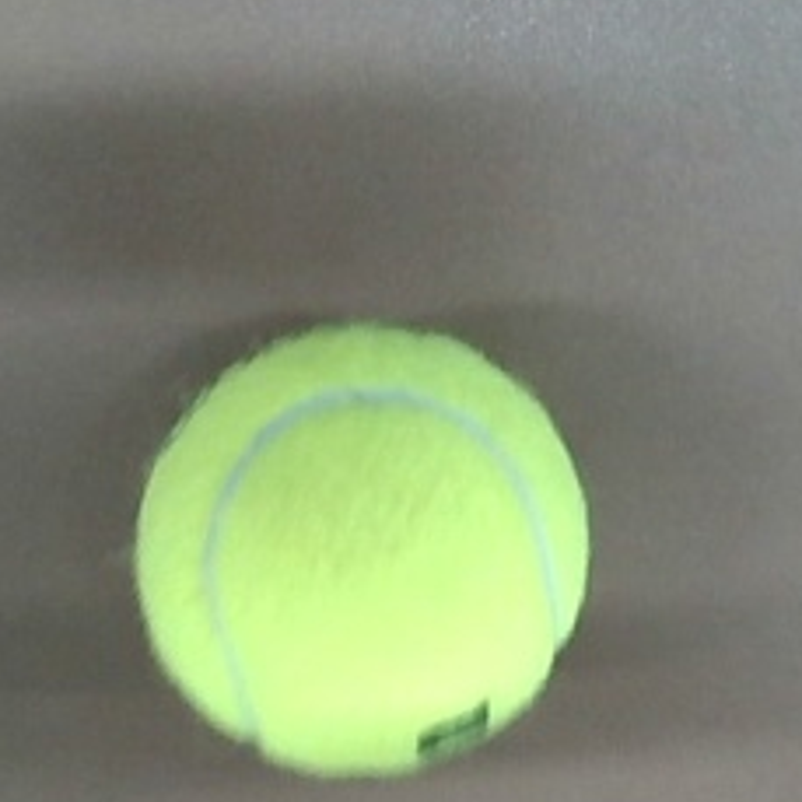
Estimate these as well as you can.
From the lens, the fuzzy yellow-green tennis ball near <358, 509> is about 0.18 m away.
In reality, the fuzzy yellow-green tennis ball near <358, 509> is 0.07 m wide.
